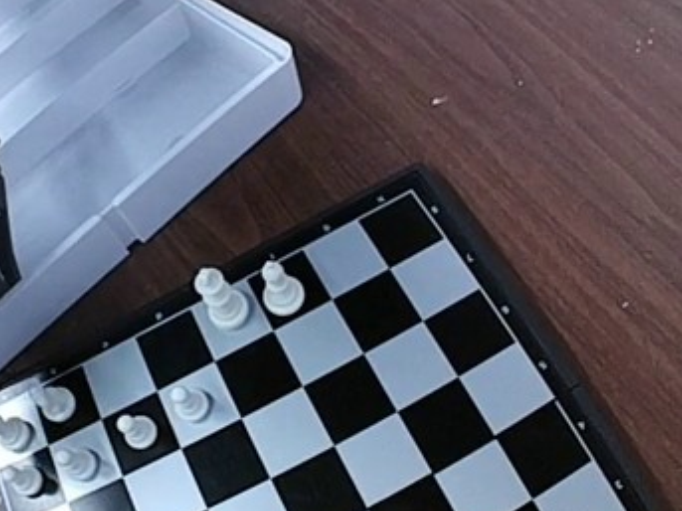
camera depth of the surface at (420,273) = 32 cm.
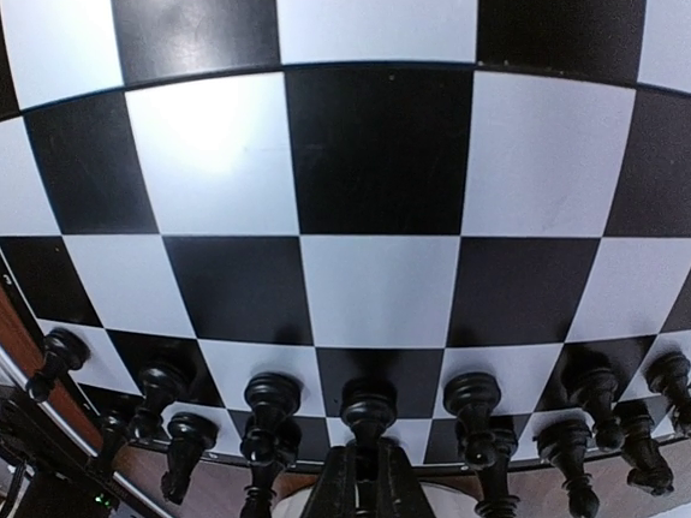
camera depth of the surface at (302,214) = 8 cm.
